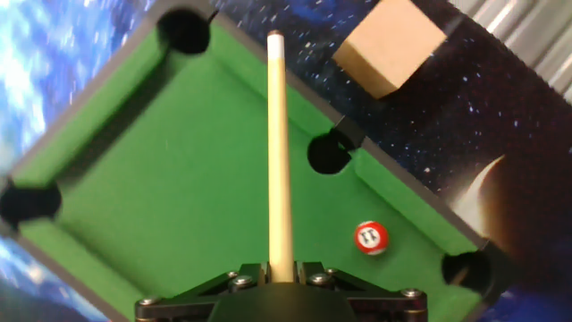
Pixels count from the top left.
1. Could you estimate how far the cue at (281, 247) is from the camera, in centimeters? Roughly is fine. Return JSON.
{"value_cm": 16}
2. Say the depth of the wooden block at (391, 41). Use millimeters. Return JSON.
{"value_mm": 317}
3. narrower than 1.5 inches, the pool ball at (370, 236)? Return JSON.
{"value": true}
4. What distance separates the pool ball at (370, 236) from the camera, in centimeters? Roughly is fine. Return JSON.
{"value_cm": 30}
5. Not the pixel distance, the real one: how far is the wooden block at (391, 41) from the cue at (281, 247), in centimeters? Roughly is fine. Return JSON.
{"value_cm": 22}
